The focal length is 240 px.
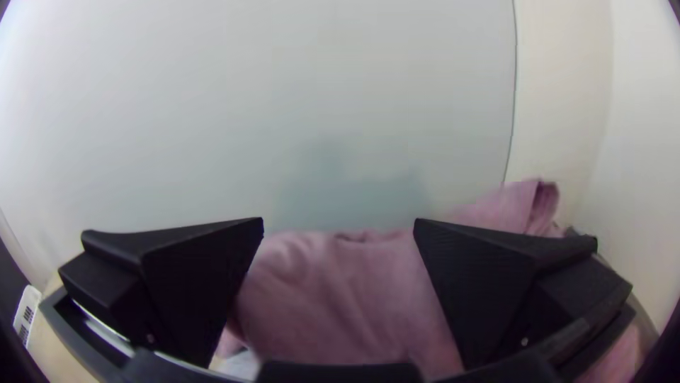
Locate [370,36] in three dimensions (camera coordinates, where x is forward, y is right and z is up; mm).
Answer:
(308, 42, 177)

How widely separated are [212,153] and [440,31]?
15.78 inches

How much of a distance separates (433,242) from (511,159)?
55.3 centimetres

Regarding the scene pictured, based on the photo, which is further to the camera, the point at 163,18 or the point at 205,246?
the point at 163,18

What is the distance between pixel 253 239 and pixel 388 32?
32.4 centimetres

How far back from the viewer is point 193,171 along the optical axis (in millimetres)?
329

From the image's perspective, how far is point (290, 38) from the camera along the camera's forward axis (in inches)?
11.22

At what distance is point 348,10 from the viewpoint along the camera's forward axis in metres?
0.283

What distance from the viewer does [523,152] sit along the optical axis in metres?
0.459

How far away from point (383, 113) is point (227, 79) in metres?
0.234

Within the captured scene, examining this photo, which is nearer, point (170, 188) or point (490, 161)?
point (170, 188)

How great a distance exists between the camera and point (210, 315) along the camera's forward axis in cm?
6.1

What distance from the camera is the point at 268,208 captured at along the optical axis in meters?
0.388

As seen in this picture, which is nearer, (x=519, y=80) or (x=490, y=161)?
(x=519, y=80)

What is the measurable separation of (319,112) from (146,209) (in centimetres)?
35.8

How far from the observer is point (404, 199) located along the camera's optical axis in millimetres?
448

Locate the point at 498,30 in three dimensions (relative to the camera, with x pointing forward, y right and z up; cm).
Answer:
(34.1, 30.0, 25.1)

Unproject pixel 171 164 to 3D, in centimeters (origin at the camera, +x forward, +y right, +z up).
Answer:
(31.5, -26.4, -0.4)

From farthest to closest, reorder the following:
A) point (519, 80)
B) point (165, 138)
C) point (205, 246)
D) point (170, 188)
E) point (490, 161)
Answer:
point (490, 161)
point (519, 80)
point (170, 188)
point (165, 138)
point (205, 246)

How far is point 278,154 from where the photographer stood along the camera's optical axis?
35.4 cm

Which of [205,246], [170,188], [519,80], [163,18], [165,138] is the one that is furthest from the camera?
[519,80]

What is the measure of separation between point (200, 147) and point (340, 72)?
23.0 cm

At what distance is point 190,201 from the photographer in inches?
13.68
